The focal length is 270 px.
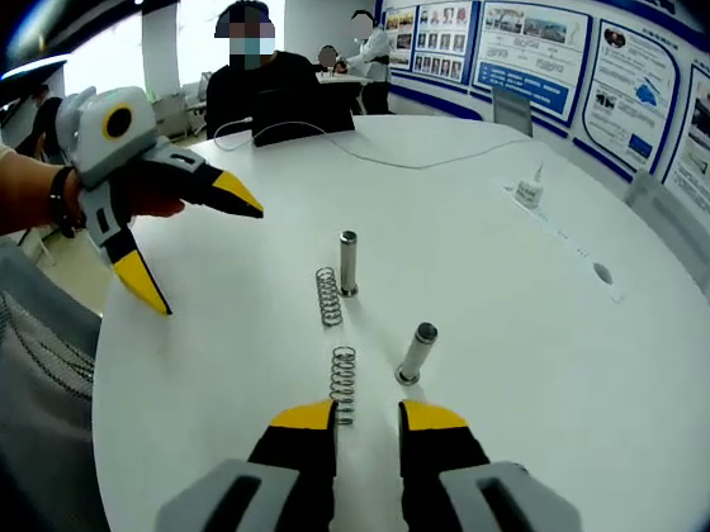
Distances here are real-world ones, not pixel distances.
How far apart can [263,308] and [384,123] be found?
598mm

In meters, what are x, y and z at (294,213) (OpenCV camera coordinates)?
(-0.070, -0.061, 0.302)

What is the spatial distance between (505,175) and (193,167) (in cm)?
49.6

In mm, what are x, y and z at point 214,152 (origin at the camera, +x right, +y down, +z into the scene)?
(-304, -246, 483)

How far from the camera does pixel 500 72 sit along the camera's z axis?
1721 millimetres

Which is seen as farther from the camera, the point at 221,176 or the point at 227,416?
the point at 221,176

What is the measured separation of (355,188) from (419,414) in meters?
0.311

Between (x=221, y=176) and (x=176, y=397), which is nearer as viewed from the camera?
(x=176, y=397)

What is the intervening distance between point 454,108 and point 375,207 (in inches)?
116.81

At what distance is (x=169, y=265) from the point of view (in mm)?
238

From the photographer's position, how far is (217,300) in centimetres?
20.8

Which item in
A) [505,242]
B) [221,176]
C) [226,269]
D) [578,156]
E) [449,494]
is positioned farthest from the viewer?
[578,156]

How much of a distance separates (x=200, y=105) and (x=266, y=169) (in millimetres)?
4168

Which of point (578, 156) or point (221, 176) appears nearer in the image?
point (221, 176)

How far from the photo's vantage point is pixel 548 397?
0.146m

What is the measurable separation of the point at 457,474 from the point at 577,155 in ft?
7.531

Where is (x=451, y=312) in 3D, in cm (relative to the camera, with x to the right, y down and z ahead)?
(8.0, 3.8, 20.7)

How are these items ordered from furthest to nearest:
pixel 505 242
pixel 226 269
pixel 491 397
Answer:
1. pixel 505 242
2. pixel 226 269
3. pixel 491 397

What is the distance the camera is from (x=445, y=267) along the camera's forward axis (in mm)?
244

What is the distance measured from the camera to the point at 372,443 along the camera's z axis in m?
0.134

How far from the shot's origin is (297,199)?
0.326 meters

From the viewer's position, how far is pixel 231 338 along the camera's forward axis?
18.3 cm

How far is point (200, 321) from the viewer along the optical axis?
0.192 metres
